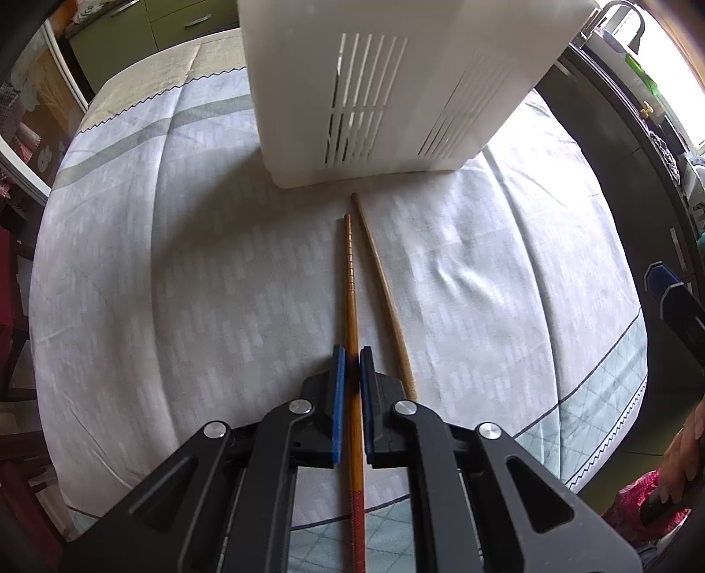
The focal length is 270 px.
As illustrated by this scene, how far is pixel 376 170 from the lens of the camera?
0.149 m

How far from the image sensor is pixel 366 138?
0.118 meters

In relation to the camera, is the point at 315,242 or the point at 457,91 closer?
the point at 457,91

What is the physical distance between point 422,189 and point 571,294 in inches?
5.73

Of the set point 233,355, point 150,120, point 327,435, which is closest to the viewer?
point 327,435

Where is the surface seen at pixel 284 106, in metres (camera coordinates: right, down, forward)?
(-0.025, -0.070, 0.085)

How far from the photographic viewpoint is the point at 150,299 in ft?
0.398

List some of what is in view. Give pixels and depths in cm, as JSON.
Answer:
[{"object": "white utensil holder", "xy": [388, 88], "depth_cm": 8.7}, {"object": "orange chopstick", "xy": [351, 309], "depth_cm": 13.3}, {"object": "tablecloth", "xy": [176, 282], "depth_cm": 12.6}, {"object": "paler chopstick", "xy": [388, 287], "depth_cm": 14.1}]

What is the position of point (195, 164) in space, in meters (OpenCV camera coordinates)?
(-0.101, -0.082, 0.143)

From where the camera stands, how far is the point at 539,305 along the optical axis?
0.154 meters

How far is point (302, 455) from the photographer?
6.6 cm

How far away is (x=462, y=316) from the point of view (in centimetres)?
14.4

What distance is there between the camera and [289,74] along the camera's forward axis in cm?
7.0

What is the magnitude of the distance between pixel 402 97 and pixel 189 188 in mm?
132

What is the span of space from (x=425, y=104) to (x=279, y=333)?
12.8 centimetres

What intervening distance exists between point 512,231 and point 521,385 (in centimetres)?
10.5

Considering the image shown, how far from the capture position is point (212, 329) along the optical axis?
0.406 ft

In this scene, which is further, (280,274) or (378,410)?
(280,274)
